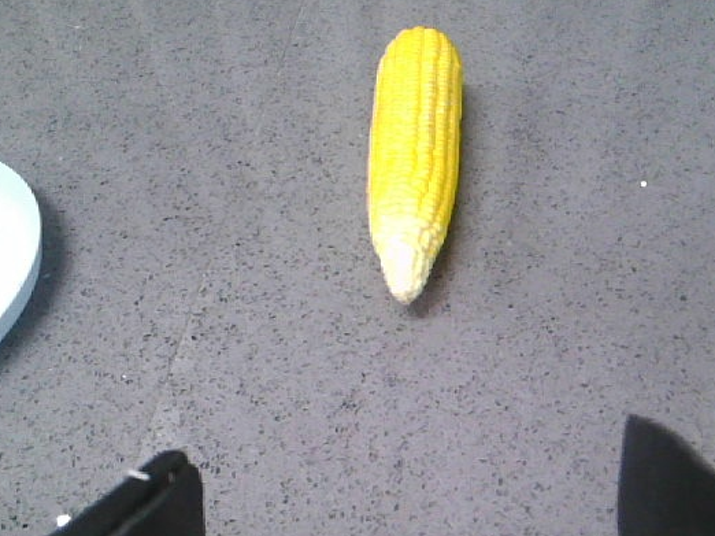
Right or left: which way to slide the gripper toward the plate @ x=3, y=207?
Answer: left
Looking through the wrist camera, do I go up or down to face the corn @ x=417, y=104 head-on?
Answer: up
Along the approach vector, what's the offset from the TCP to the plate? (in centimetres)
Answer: 26.0 centimetres
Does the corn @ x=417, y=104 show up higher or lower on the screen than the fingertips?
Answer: higher
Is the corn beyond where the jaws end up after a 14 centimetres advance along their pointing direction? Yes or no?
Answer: yes
